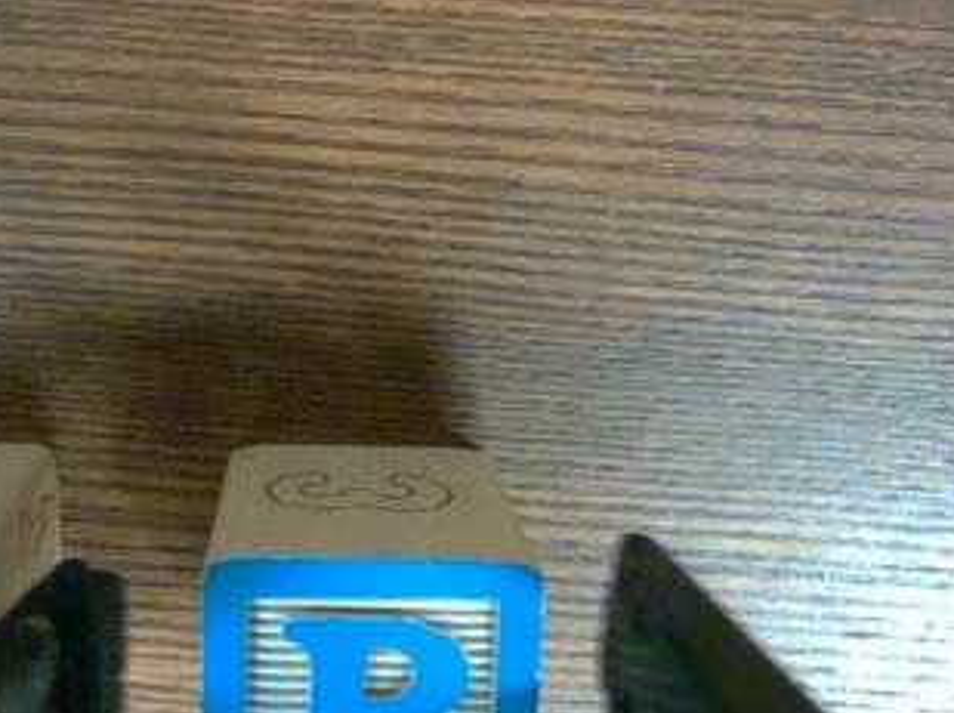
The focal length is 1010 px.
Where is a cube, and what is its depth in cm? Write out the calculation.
Location: (372, 566)
Edges: (205, 628), (541, 628)
Size in pixels = 541 − 205 = 336 px
True size ≈ 2.9 cm
Depth = focal length × true size / size in pixels = 1010 × 2.9 / 336 = 8.7 cm
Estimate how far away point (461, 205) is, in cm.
11.4
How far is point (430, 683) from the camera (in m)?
0.088
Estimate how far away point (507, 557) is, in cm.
8.8
